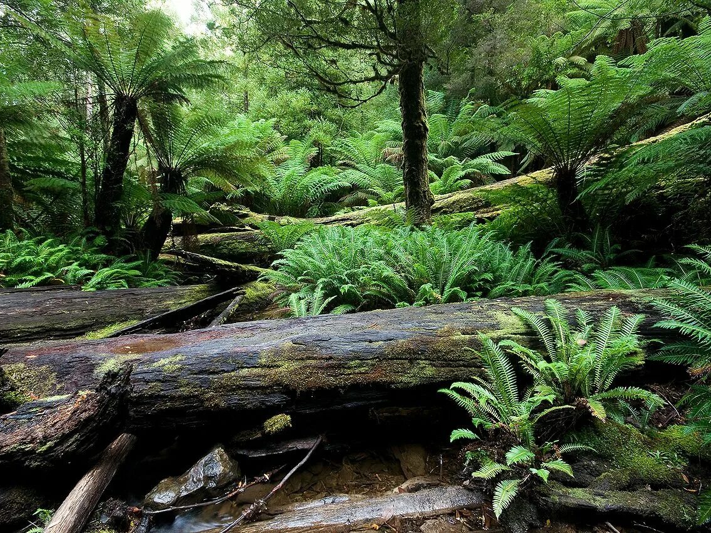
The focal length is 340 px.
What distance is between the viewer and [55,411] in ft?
5.16

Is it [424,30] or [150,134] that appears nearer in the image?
[424,30]

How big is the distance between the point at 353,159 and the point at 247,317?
6900 mm

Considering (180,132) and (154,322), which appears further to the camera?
(180,132)

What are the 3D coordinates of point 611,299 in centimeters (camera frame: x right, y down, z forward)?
(171, 22, 227)

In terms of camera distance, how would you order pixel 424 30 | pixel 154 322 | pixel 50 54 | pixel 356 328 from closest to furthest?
1. pixel 356 328
2. pixel 154 322
3. pixel 424 30
4. pixel 50 54

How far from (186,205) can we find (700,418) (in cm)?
528

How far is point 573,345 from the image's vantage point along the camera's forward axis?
70.4 inches

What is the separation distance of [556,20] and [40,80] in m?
10.8

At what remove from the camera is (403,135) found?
4796 millimetres

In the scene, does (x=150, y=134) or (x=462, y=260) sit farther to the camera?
(x=150, y=134)

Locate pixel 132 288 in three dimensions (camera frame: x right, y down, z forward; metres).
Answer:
(-2.39, 0.24, 3.59)

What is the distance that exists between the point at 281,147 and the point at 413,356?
9105 mm

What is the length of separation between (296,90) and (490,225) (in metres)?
4.24

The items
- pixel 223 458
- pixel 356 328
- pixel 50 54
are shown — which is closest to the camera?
pixel 223 458

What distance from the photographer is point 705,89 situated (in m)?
3.51

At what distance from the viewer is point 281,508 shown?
155cm

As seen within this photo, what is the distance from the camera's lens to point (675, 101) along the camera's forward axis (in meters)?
4.69

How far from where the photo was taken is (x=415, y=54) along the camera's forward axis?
3.96 metres

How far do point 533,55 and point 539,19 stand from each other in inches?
34.9

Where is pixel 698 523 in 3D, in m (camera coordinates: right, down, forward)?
(1.16, 0.87, 1.16)

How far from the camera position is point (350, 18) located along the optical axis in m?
3.92

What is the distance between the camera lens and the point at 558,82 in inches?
169
